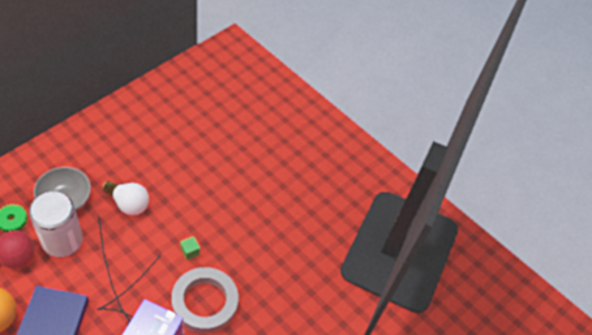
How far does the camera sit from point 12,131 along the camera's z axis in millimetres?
1471

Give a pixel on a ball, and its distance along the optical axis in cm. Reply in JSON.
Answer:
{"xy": [14, 249], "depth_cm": 109.6}

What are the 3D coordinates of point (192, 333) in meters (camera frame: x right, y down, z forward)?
(-0.177, 0.283, 1.112)

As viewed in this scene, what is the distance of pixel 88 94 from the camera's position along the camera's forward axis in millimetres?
1584

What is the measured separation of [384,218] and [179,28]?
75.3 cm

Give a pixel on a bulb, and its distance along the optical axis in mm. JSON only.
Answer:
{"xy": [128, 197], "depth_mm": 1192}

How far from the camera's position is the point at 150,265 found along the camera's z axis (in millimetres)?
1174

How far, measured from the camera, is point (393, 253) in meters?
1.227

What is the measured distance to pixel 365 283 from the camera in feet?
3.933

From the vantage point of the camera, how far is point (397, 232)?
1.175 metres

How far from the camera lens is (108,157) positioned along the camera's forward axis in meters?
1.307

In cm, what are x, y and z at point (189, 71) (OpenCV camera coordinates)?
(-23.4, -21.1, 146.7)

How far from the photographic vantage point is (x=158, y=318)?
0.932m
